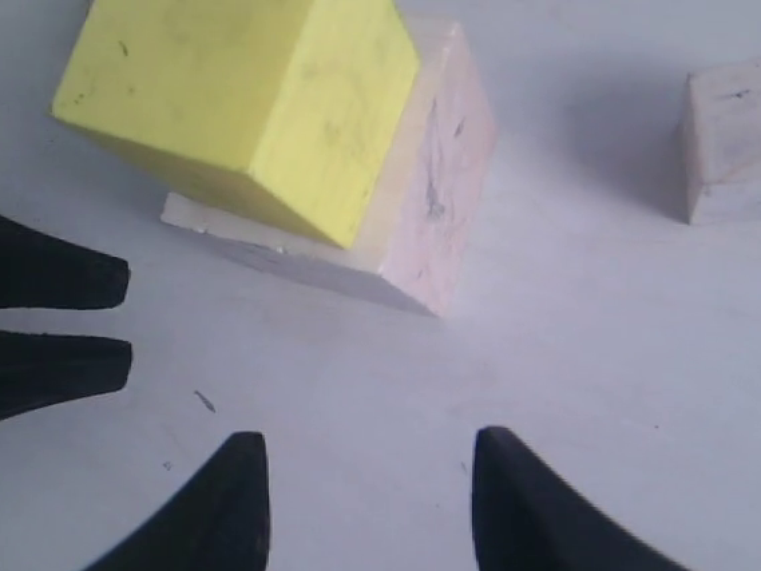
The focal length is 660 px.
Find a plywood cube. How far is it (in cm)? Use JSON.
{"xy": [740, 103], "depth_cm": 20.0}
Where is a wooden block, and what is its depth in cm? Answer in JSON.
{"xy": [261, 106], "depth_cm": 13.4}
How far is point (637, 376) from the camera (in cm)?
23.1
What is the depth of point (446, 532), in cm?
24.4
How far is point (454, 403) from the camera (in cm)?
25.2
